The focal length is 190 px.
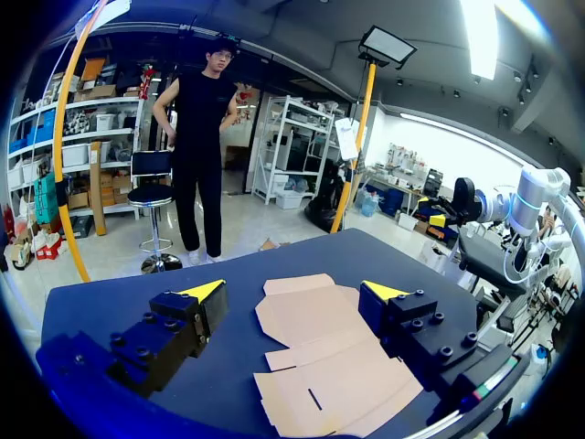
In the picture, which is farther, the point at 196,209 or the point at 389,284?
the point at 196,209

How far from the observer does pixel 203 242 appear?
1.748 m

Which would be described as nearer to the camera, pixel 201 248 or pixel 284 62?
pixel 201 248

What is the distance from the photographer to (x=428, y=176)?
134.70 inches

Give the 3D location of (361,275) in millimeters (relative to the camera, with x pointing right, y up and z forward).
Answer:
(199, -182, 528)

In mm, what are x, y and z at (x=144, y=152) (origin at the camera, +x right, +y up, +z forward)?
(-1086, 452, 1039)

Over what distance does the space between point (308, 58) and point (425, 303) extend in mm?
3810

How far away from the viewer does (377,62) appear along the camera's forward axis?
835 millimetres

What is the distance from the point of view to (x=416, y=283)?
51.8cm

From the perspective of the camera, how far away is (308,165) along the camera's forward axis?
361.8 cm

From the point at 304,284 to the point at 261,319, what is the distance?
0.155 metres

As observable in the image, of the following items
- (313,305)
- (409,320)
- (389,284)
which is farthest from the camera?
(389,284)

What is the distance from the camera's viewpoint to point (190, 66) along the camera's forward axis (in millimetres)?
2001

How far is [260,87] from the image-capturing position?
280.9 centimetres

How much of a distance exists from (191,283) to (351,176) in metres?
0.952

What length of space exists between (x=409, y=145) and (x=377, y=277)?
188.21 inches

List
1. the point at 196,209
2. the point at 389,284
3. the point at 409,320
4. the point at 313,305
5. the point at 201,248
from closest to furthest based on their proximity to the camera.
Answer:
1. the point at 409,320
2. the point at 313,305
3. the point at 389,284
4. the point at 201,248
5. the point at 196,209

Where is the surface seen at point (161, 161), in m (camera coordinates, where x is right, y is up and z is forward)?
(-0.986, 0.394, 1.148)

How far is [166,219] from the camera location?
2.003m

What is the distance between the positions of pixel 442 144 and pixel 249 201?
4518 mm

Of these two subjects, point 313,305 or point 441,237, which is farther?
point 441,237

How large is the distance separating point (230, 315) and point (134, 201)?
1.027 m

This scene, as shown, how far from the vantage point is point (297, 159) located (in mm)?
3274
